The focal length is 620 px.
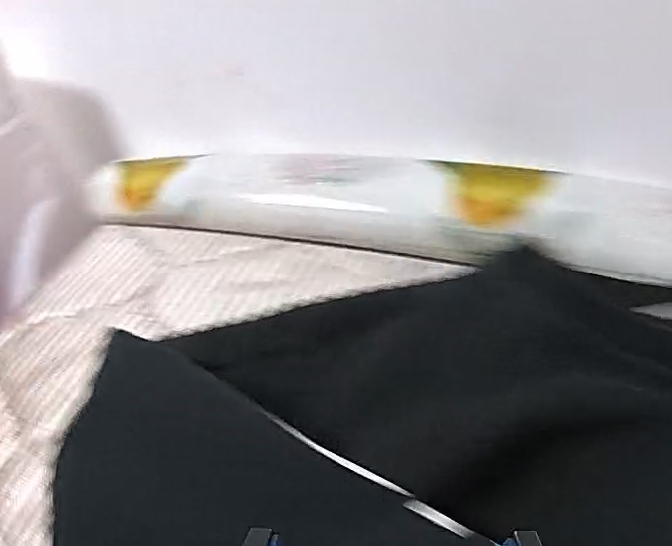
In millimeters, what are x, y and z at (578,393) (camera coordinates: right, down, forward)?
(98, 47, 233)

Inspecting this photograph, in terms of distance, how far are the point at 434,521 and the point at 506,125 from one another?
0.252 m

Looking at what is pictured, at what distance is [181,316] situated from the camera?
13.41 inches

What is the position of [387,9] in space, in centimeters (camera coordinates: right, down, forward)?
(2.8, -16.1, 35.0)

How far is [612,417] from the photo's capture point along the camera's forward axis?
22.4 cm

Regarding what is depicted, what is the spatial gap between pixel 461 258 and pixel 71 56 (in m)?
0.364

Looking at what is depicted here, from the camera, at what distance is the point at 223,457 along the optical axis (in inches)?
8.23

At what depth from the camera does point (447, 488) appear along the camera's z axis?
0.673 ft

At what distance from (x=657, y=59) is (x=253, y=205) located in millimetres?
256

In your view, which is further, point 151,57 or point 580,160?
point 151,57

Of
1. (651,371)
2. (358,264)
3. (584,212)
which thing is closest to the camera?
(651,371)

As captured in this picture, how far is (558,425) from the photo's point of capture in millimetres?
224

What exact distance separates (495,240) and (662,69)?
139mm

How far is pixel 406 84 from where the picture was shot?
369 millimetres

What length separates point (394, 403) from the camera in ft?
0.761

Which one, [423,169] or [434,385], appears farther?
[423,169]

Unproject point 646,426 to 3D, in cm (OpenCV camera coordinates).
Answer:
(12.4, 5.8, 21.9)

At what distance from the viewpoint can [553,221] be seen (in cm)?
31.7

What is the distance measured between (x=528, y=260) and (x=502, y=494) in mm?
115

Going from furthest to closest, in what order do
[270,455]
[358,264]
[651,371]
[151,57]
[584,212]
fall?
1. [151,57]
2. [358,264]
3. [584,212]
4. [651,371]
5. [270,455]

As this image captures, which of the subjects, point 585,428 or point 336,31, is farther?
point 336,31

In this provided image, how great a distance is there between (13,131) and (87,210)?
0.095 meters

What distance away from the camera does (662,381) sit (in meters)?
0.234
